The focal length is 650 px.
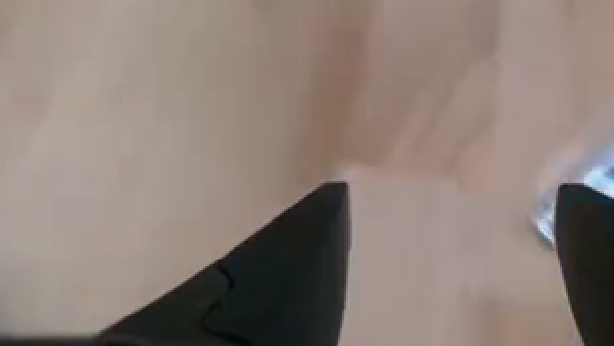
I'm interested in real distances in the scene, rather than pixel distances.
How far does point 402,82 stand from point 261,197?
60mm

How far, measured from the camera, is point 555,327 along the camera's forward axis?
0.574 ft

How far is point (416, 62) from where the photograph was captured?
216 mm

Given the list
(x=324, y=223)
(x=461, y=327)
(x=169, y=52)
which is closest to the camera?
(x=324, y=223)

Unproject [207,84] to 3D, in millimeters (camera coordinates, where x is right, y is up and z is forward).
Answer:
(-32, 29, 216)

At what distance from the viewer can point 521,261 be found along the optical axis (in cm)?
18.4

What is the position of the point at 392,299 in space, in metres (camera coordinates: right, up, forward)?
(0.024, -0.035, 0.182)

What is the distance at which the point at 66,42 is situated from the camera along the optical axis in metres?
0.226

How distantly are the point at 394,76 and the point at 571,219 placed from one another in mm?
126

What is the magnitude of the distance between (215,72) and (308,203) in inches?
5.03

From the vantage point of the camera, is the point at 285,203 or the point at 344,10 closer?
the point at 285,203

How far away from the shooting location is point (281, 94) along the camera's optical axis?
0.212m

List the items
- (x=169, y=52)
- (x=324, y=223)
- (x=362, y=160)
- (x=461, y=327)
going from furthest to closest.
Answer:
(x=169, y=52)
(x=362, y=160)
(x=461, y=327)
(x=324, y=223)

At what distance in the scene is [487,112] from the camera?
206mm

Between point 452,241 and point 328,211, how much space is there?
101 millimetres

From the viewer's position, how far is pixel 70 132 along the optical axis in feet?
0.689

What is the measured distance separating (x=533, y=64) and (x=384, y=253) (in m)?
0.086

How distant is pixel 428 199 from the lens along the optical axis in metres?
0.194

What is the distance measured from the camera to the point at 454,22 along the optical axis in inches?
8.76

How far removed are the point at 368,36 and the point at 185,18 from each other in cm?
6.4

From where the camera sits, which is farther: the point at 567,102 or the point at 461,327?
the point at 567,102

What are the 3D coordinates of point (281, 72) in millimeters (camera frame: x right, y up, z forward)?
(-8, 34, 217)

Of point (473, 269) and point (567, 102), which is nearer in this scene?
point (473, 269)
